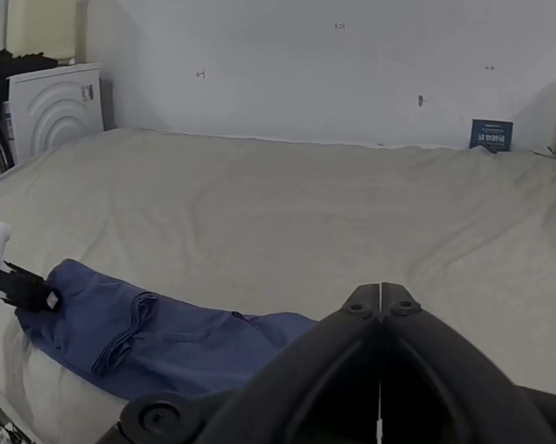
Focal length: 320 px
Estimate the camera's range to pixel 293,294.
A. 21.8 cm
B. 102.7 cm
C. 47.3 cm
C. 47.3 cm
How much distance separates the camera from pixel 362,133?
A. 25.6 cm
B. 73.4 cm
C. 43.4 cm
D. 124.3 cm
D. 124.3 cm
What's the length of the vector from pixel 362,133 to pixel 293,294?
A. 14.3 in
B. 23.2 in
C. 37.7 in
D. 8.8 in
C. 37.7 in
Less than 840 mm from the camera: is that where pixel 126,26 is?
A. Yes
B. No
B. No
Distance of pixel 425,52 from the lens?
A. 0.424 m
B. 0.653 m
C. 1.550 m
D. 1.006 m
D. 1.006 m
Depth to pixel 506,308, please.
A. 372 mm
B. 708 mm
A. 372 mm
